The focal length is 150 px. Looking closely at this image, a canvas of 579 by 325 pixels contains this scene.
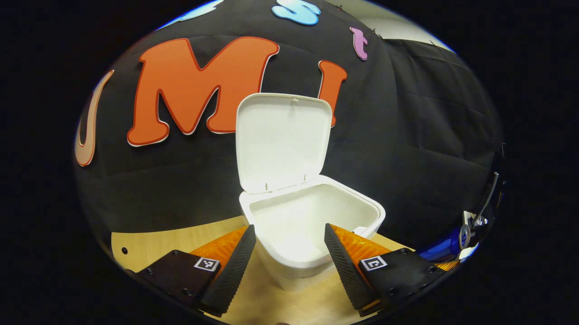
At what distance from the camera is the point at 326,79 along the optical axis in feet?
1.44

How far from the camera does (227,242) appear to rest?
0.10 metres

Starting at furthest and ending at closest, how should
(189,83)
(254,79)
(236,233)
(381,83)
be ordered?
(381,83) → (254,79) → (189,83) → (236,233)

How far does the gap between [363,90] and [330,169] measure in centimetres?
50.0

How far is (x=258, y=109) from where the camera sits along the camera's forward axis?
220 millimetres

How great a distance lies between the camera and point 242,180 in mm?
248

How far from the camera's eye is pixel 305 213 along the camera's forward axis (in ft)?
1.15

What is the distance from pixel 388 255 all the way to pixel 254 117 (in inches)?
10.15

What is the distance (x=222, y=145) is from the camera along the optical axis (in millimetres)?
338

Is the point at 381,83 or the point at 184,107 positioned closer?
the point at 184,107

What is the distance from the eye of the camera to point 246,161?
243 millimetres

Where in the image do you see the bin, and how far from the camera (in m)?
(362, 212), 0.241 m

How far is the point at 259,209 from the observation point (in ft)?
0.84

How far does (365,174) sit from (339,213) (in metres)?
0.52

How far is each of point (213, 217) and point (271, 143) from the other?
0.37m

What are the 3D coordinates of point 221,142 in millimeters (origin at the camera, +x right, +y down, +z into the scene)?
(-167, -69, 333)

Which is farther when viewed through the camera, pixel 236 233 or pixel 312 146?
pixel 312 146

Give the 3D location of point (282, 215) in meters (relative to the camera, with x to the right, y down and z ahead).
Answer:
(-0.013, 0.125, 0.304)
